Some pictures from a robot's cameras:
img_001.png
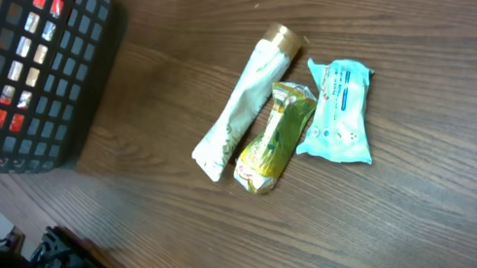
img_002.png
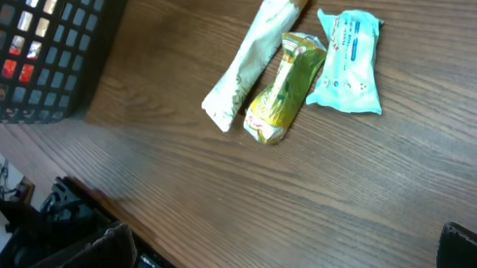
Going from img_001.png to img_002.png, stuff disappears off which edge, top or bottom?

Top

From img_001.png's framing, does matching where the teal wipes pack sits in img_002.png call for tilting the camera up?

No

